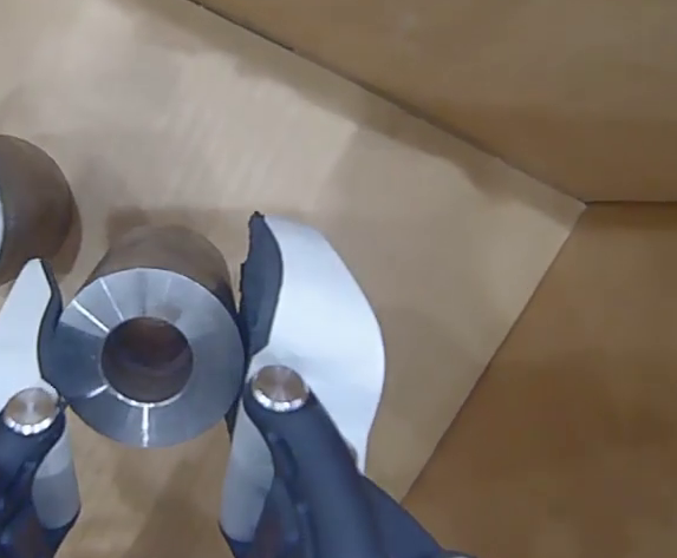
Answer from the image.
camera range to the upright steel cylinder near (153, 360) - 10.1 centimetres
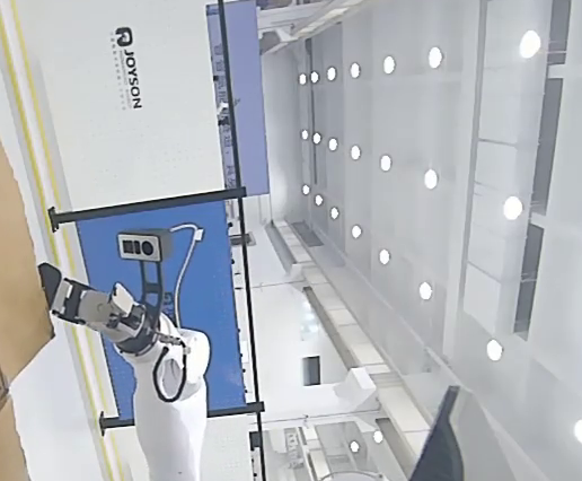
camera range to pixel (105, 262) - 314.4 centimetres
